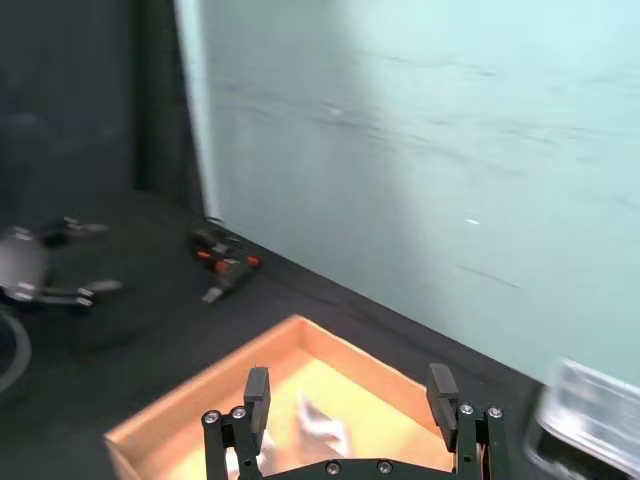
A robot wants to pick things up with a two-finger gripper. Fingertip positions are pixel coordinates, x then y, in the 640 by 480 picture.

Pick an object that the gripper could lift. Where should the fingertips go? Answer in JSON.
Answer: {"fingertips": [[295, 448], [332, 408]]}

